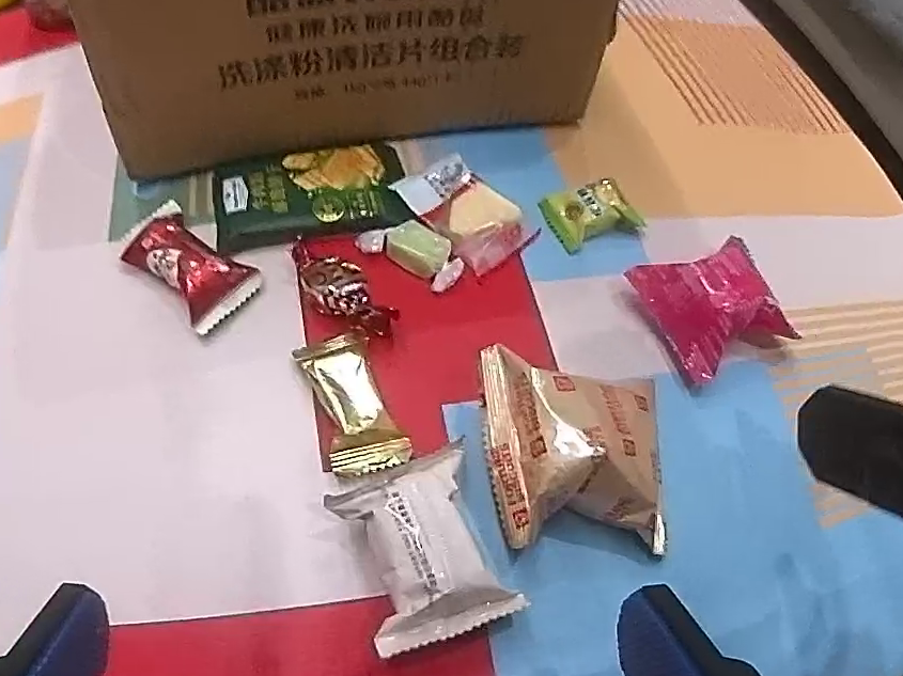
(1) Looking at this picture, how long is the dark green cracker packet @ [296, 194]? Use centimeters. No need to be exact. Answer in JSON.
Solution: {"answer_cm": 8}
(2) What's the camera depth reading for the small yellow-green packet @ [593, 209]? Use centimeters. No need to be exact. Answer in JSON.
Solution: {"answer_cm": 27}
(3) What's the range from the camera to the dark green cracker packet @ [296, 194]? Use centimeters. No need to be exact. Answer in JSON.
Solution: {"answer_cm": 27}
